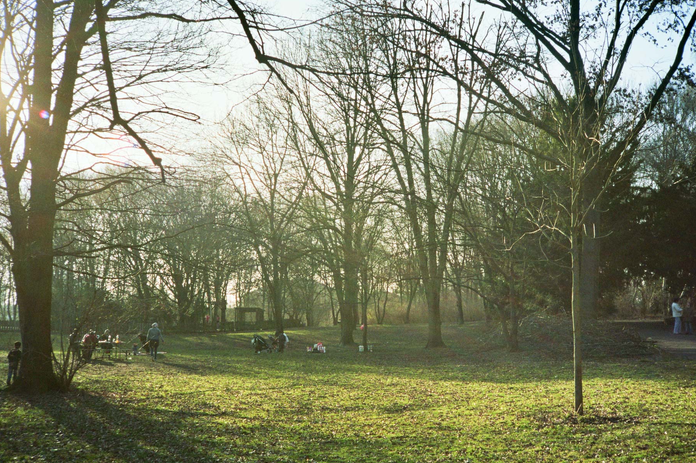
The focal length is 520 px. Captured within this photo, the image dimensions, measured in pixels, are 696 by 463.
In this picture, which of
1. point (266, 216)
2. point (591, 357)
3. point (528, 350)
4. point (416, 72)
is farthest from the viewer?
point (266, 216)

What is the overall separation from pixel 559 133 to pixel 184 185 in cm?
633

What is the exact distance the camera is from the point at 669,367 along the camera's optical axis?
11.7 m

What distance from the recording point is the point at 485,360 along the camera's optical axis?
16219 millimetres

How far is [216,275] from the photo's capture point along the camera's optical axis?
9.29 m

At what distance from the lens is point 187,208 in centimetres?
909

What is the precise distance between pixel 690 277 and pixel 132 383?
2555cm

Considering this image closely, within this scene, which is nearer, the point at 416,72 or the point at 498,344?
the point at 416,72

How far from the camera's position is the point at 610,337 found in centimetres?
1552

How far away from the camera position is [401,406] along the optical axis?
9008 mm

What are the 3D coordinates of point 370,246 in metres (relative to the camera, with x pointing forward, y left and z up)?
(21.03, -0.89, -0.61)

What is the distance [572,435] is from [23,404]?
8978 mm

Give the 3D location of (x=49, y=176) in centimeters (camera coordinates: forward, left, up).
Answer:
(1010, 576, 107)

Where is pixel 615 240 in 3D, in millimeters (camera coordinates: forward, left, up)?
(25195, -12839, -413)

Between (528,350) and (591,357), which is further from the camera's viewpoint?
(528,350)

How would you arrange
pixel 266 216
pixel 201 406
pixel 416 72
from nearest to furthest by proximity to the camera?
pixel 201 406, pixel 416 72, pixel 266 216

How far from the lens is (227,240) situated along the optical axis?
22754mm

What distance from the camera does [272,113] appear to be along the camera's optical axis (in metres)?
23.0

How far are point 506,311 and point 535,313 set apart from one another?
108 cm

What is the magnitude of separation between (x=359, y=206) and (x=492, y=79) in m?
9.13

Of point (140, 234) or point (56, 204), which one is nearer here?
point (56, 204)

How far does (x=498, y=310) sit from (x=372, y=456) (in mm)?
16477

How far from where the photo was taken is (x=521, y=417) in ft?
24.4
